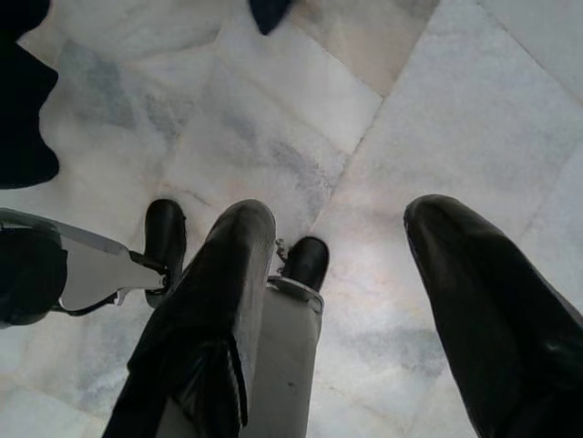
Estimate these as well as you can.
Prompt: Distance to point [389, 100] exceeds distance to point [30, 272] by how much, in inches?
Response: 12.3 inches.

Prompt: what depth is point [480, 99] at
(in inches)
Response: 23.9 inches.

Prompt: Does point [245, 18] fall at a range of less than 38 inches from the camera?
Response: Yes.

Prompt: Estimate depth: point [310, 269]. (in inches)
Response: 23.5 inches.

